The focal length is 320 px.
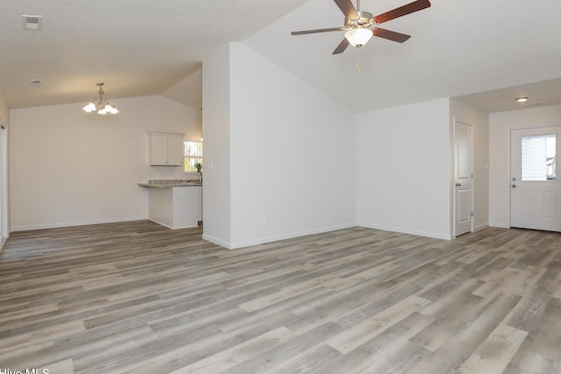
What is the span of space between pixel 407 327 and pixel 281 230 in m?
3.24

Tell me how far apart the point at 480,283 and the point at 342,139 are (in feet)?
12.5

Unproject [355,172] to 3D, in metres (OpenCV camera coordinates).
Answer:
(1.61, -0.32, 6.91)

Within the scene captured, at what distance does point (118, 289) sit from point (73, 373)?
4.75 feet

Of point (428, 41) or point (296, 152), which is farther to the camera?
point (296, 152)

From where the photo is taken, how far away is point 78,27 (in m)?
3.20

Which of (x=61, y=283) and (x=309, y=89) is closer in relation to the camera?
(x=61, y=283)

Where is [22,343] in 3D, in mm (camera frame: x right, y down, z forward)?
(-1785, 1081, 2251)

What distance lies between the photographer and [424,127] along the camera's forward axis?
579cm

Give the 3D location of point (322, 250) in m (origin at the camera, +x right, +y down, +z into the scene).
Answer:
(0.62, 0.94, 4.78)

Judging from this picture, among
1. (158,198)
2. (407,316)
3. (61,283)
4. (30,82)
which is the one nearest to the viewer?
(407,316)

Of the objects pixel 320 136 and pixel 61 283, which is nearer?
pixel 61 283

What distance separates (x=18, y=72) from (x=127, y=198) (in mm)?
4028

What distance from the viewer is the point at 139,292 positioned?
320 centimetres

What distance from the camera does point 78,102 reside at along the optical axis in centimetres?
706

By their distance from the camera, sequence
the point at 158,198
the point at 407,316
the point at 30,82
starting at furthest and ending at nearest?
the point at 158,198
the point at 30,82
the point at 407,316

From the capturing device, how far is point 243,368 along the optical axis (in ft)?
6.42

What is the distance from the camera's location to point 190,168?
28.9 feet

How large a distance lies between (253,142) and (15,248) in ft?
13.2

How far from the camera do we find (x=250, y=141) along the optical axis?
16.6 ft

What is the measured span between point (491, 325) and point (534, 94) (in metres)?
4.45

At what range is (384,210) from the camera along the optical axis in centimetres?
646

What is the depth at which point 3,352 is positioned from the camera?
84.1 inches
